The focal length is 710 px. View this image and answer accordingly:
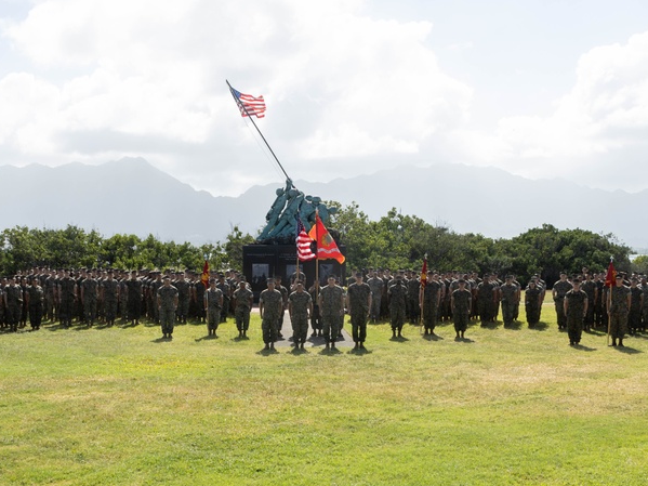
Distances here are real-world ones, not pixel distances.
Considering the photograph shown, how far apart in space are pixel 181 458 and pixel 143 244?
37.3 m

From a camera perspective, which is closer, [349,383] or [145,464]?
[145,464]

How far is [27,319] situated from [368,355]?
13.4m

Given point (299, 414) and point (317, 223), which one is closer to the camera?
point (299, 414)

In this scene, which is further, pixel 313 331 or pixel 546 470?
pixel 313 331

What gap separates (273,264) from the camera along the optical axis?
2950 cm

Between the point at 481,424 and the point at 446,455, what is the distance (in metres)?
1.51

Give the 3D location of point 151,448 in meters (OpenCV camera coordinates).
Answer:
(-2.12, 2.53, 8.61)

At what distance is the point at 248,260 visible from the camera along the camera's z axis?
29824 mm

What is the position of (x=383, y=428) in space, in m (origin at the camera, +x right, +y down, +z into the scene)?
(0.80, 2.49, 9.52)

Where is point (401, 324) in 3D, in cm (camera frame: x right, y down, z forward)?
(211, 221, 1931)

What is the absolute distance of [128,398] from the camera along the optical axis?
36.7ft

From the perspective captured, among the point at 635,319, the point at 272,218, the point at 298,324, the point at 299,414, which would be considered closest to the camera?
the point at 299,414

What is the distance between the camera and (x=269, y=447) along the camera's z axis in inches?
342

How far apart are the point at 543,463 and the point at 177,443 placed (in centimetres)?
441

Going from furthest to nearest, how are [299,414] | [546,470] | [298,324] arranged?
[298,324] → [299,414] → [546,470]

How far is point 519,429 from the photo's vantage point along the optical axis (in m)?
9.47

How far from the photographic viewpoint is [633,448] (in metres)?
8.68

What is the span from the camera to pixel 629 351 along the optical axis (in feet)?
55.7

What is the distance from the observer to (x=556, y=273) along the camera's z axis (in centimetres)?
4795

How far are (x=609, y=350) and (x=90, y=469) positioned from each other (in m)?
13.3

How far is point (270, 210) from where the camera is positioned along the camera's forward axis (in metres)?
31.6

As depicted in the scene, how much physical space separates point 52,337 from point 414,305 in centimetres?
1094
